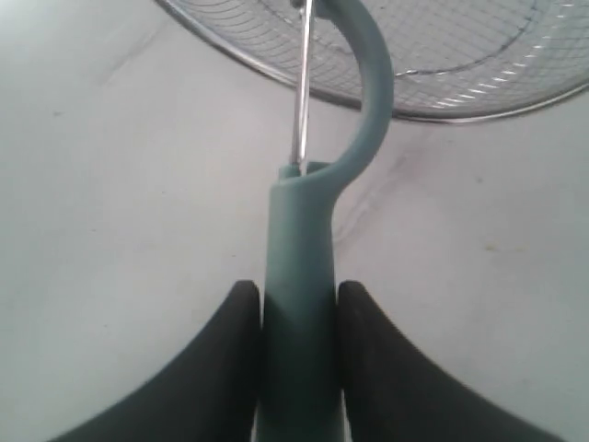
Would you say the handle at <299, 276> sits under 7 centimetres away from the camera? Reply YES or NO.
NO.

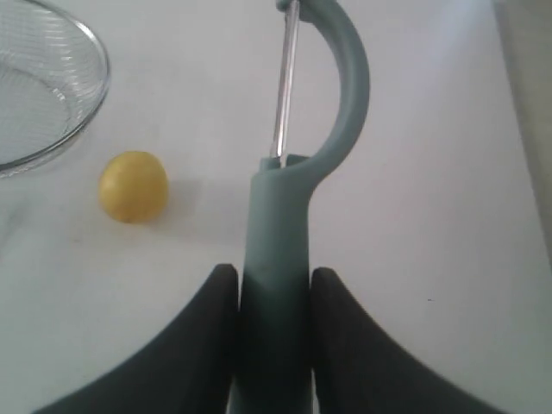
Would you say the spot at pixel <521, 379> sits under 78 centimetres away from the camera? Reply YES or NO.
YES.

